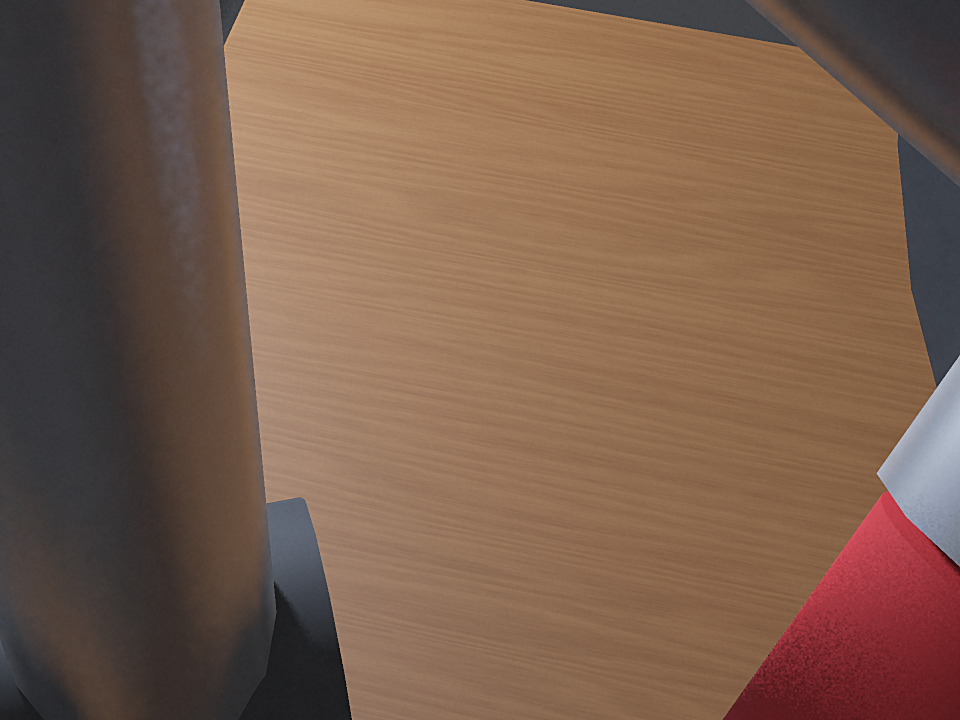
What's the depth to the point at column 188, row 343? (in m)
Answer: 0.440 m
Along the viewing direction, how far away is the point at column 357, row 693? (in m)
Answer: 0.780 m
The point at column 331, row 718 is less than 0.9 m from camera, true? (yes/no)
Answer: yes
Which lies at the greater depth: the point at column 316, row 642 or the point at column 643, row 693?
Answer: the point at column 643, row 693
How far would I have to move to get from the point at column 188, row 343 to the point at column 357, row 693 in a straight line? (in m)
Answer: 0.363 m
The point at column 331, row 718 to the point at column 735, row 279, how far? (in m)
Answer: 0.355 m
